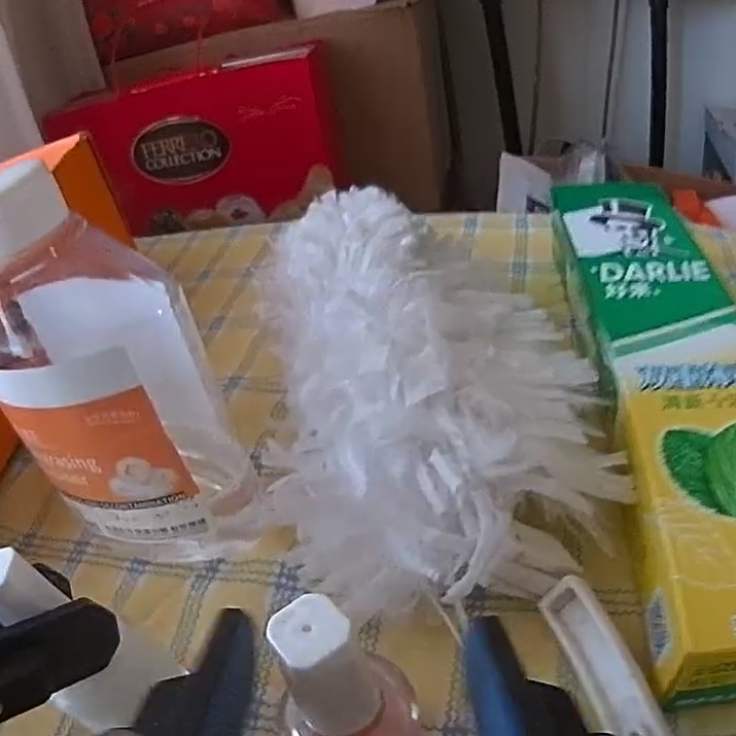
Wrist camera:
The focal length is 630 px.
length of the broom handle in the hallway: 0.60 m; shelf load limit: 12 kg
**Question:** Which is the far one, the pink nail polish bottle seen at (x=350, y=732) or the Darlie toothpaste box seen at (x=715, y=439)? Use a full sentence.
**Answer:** In terms of distance to the camera, between the pink nail polish bottle seen at (x=350, y=732) and the Darlie toothpaste box seen at (x=715, y=439) the larger belongs to the Darlie toothpaste box.

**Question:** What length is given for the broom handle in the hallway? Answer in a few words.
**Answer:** 0.60 m

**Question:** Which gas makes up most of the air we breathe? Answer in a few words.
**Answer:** Nitrogen

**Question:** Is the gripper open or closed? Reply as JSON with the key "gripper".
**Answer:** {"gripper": "open"}

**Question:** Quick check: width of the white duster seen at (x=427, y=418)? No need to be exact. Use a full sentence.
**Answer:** The width of the white duster seen at (x=427, y=418) is 9 centimeters.

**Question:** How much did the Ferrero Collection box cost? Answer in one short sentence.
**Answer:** I can't tell its price from the photo.

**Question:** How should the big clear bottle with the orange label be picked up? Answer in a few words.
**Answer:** Upright, with a firm grip

